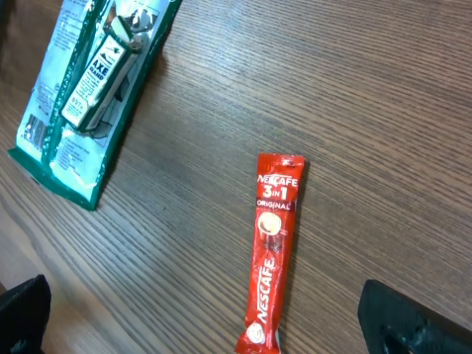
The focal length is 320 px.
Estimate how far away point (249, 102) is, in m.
0.248
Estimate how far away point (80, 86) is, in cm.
27.8
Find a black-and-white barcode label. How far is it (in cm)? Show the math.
Pixel: (35, 127)
Opposite edges: (31, 143), (38, 119)
Size in the image = √((38 - 31)² + (143 - 119)²) = 25 px
Actual size ≈ 2.9 cm
Distance = focal length · actual size / size in the image = 320 · 2.9 / 25 = 37.1 cm
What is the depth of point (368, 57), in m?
0.209
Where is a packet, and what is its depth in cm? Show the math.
Pixel: (279, 171)
Opposite edges: (252, 253), (288, 258)
Size in the image = √((288 - 252)² + (258 - 253)²) = 36 px
Actual size ≈ 2.6 cm
Distance = focal length · actual size / size in the image = 320 · 2.6 / 36 = 23.1 cm
